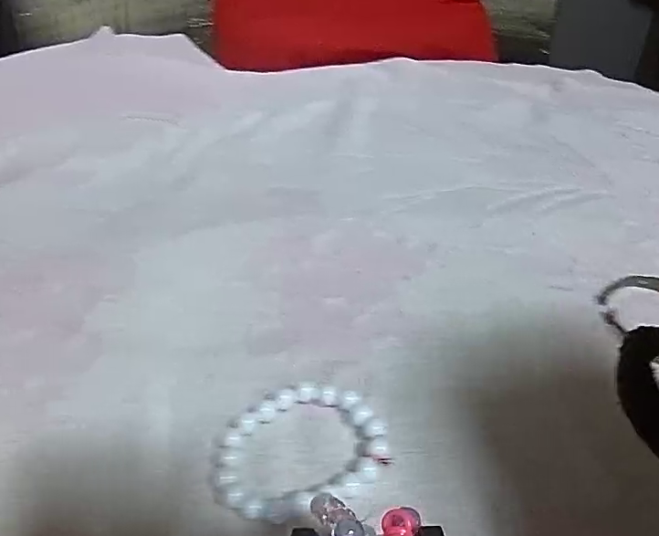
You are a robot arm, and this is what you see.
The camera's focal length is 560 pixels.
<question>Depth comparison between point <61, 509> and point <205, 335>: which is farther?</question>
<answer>Point <205, 335></answer>
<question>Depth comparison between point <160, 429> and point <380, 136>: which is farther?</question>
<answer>Point <380, 136></answer>
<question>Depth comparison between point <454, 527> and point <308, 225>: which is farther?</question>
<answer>Point <308, 225></answer>
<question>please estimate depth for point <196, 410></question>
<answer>22.6cm</answer>
